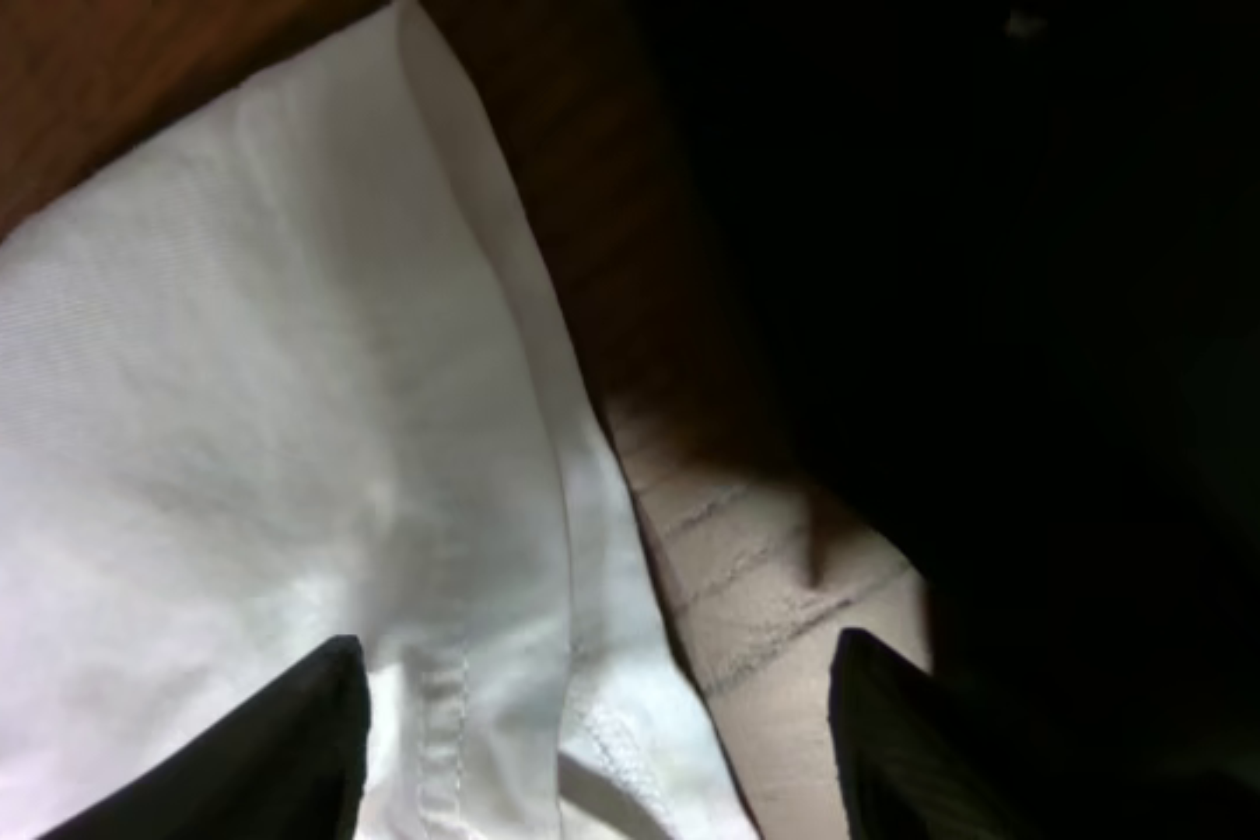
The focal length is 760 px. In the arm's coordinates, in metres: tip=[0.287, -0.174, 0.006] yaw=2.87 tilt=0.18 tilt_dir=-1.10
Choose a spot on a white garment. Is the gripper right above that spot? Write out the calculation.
White garment: pixel (229, 442)
Going straight down, the gripper lands at: (602, 636)
Error right in the picture ~ -0.052 m
Error up in the picture ~ 0.027 m
Picture right, in the arm's axes = (cos(yaw), sin(yaw)) = (cos(2.87), sin(2.87)) = (-0.963, 0.268)
Picture up, in the arm's axes = (-sin(yaw), cos(yaw)) = (-0.268, -0.963)
Move = error right * picture right + error up * picture up = -0.052 * (-0.963, 0.268) + 0.027 * (-0.268, -0.963) = (0.043, -0.040) m
Goal = tip + move = (0.287, -0.174) + (0.043, -0.040) = (0.330, -0.214) m
Length of the move = sqrt(0.043**2 + (-0.040)**2) = 0.059 m
Lined up (within 0.02 m)? 0.059 >= 0.02, so no
